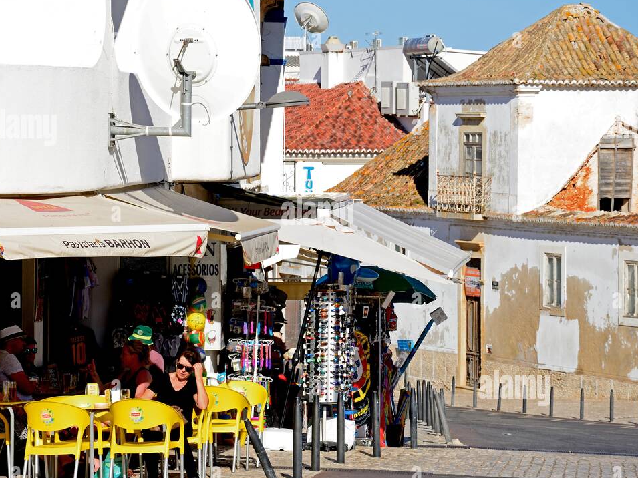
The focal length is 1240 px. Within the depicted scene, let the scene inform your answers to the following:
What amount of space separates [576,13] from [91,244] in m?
29.9

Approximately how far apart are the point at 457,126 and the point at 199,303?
21.7 m

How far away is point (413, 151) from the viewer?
41.7 meters

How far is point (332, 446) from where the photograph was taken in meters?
14.1

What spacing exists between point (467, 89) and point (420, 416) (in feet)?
53.1

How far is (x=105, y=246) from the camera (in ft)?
33.2

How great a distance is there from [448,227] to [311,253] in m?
18.6

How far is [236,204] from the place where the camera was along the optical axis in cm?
1847

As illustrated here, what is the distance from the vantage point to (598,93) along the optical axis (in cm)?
3453

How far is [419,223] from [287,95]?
20.7 metres

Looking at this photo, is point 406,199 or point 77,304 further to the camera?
point 406,199

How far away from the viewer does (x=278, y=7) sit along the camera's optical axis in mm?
25979

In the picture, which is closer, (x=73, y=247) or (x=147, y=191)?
(x=73, y=247)

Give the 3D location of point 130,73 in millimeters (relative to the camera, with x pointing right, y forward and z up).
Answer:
(-2011, 13218, 1772)

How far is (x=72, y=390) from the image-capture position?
1283 centimetres

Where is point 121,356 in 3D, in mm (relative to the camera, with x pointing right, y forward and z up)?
(-1883, 11820, -1127)

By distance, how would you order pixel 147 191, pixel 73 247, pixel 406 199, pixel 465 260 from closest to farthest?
pixel 73 247 → pixel 147 191 → pixel 465 260 → pixel 406 199

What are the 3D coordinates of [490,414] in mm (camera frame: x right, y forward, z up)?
(3640, 26329, -3732)

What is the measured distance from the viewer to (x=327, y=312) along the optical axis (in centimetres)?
1455

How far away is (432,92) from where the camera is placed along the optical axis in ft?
123

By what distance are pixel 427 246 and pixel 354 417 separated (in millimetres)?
2608

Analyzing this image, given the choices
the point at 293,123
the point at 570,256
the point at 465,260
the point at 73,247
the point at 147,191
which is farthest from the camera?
the point at 293,123

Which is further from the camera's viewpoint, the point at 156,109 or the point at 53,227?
the point at 156,109
